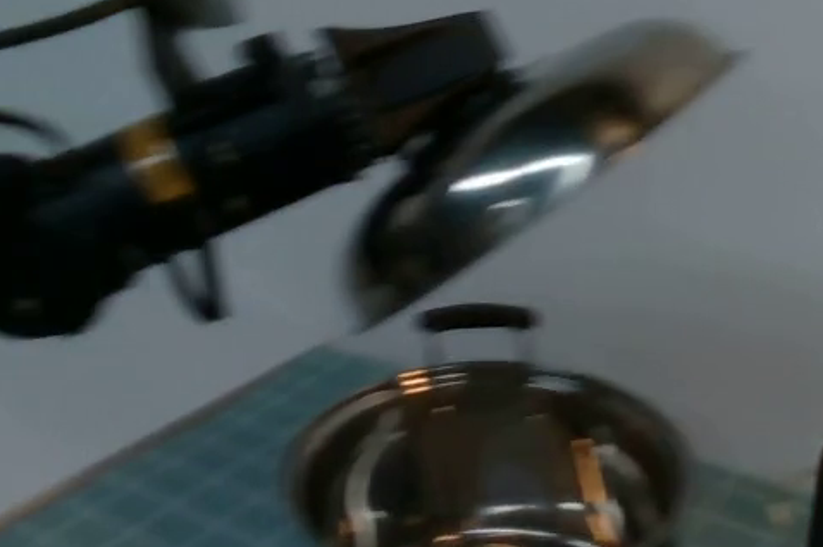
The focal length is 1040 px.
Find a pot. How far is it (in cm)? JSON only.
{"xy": [489, 494], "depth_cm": 68.7}
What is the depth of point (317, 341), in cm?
99.6
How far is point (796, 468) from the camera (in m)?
0.797
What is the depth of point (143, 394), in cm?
91.8
